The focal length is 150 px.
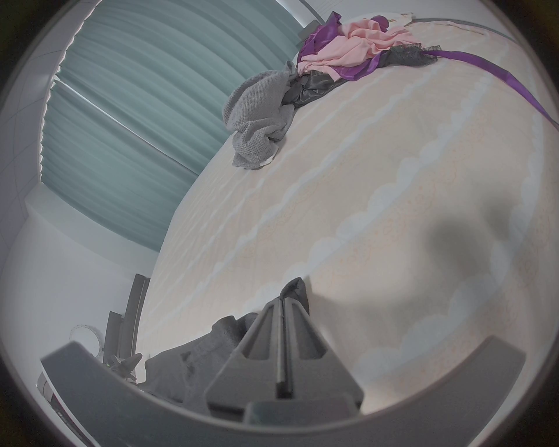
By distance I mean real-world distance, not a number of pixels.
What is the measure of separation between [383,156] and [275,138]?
0.660ft

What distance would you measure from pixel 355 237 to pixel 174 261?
491 millimetres

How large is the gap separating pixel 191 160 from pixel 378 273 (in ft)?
5.555

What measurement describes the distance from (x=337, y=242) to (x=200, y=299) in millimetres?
204

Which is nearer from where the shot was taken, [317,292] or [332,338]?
[332,338]

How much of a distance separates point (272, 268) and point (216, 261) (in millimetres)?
117

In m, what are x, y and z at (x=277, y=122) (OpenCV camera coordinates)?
(-0.003, -0.196, 0.258)

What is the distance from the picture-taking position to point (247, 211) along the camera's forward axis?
0.208 m

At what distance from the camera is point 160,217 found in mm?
1681

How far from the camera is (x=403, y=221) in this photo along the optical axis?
0.074 metres

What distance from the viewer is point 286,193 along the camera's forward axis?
165 millimetres

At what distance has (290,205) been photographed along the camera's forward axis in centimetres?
15.2

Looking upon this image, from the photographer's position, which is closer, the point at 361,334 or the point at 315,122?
the point at 361,334

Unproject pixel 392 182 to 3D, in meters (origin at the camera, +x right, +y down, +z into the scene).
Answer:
(0.080, -0.029, 0.088)

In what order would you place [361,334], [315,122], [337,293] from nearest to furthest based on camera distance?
[361,334] → [337,293] → [315,122]

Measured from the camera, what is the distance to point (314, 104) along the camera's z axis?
246 mm

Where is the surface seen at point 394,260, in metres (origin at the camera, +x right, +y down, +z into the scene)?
(0.064, 0.020, 0.070)

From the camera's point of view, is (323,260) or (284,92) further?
(284,92)

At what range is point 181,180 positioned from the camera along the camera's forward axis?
1.429 meters

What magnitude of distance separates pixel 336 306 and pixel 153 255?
2902 millimetres

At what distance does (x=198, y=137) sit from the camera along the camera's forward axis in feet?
3.902

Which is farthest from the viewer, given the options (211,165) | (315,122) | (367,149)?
(211,165)

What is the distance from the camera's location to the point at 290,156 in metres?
0.201
